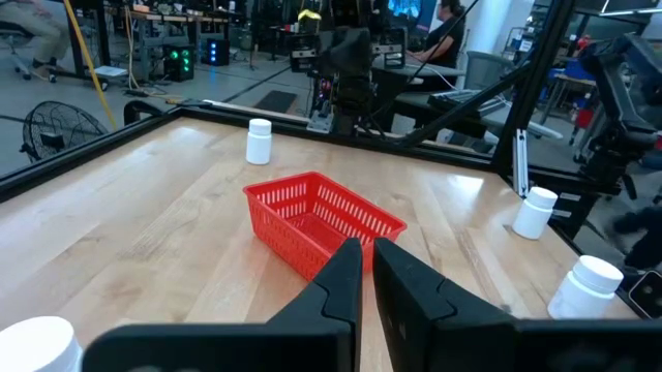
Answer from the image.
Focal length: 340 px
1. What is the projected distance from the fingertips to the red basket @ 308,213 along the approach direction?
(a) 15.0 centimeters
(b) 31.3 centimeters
b
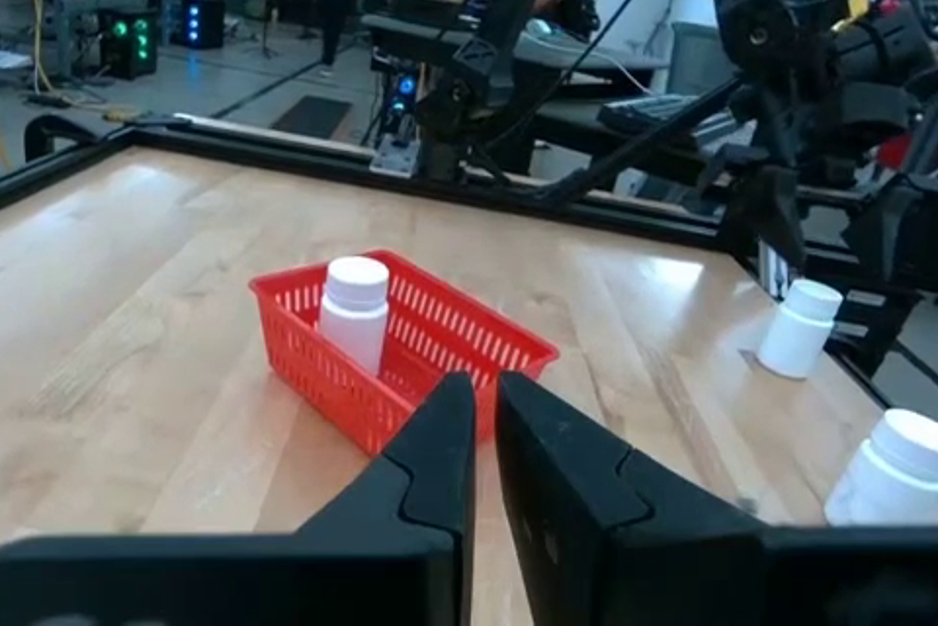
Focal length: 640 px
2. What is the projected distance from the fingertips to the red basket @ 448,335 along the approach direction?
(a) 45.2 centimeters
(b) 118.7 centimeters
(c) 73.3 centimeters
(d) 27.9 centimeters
d
